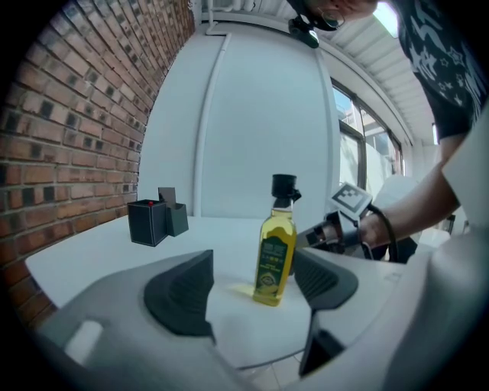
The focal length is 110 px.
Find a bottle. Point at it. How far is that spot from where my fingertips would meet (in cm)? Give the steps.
Where the fingertips would meet: at (256, 246), depth ≈ 11.0 cm
Bottle: at (279, 234), depth ≈ 13.7 cm
Forward = object depth − fingertip depth = 13.7 − 11.0 = 2.7 cm
Right of the fingertips ≈ 3.0 cm
Down from the fingertips ≈ -0.2 cm
Total distance = √(forward² + right² + down²) = √(2.7² + 3.0² + (-0.2)²) = 4.0 cm
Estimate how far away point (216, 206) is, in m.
0.628
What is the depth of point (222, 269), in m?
0.227
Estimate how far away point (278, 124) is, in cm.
64.4
